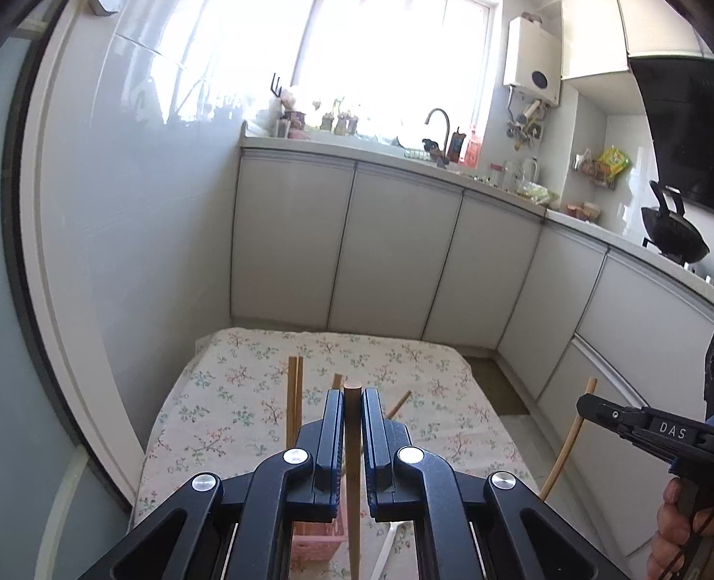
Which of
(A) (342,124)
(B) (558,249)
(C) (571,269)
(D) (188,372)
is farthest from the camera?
(A) (342,124)

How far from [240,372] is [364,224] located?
2.287ft

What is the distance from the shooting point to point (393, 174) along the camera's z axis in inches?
38.72

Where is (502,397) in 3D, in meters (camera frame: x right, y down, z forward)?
(0.623, 0.442, 1.106)

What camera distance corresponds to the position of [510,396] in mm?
1118

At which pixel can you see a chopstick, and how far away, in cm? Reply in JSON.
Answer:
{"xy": [352, 490], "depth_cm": 11.4}

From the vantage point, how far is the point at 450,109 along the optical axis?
1478 millimetres

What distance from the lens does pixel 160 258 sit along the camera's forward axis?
529 millimetres

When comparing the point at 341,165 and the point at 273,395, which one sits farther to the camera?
the point at 341,165

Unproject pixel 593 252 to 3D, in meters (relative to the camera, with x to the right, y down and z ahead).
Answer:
(0.808, -0.153, 0.788)

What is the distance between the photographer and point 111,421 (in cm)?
21.7

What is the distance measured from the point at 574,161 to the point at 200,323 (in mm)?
1847

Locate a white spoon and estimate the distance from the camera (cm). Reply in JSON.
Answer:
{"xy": [385, 548], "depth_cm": 26.1}

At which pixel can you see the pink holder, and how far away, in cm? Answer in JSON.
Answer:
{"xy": [314, 538], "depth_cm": 19.1}

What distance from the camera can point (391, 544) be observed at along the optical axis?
0.269 metres

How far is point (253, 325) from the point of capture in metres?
1.166

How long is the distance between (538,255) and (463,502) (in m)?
1.293

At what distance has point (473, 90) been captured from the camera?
1.436 metres

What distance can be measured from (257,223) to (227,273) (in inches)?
8.56

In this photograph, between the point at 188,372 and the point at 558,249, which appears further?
the point at 558,249
